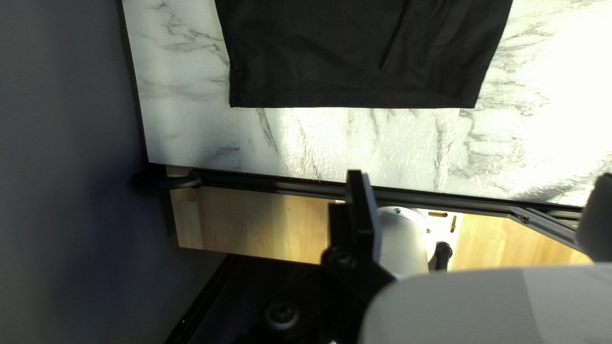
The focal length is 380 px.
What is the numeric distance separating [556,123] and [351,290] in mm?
501

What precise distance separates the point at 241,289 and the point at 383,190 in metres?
0.516

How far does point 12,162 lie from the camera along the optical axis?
0.421 meters

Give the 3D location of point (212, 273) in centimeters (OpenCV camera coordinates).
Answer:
(-22.9, 25.1, 93.9)

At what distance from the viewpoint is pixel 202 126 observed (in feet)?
1.934

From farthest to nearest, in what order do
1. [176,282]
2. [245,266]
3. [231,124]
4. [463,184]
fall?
[245,266]
[176,282]
[231,124]
[463,184]

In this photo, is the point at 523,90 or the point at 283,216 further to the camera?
the point at 283,216

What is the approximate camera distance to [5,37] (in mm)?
402

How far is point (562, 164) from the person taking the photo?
495mm

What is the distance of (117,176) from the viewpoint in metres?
0.582

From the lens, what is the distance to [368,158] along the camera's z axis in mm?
552

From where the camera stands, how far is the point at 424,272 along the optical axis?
1.457 feet

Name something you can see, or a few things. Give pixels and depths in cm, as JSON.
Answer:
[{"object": "wooden ledge", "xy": [255, 224], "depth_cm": 64.9}]

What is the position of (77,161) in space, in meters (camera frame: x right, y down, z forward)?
(-0.297, -0.014, 0.506)

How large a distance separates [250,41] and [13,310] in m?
0.431

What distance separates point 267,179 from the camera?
1.957ft

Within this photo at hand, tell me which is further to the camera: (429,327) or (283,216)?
(283,216)

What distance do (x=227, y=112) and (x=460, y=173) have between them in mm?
346
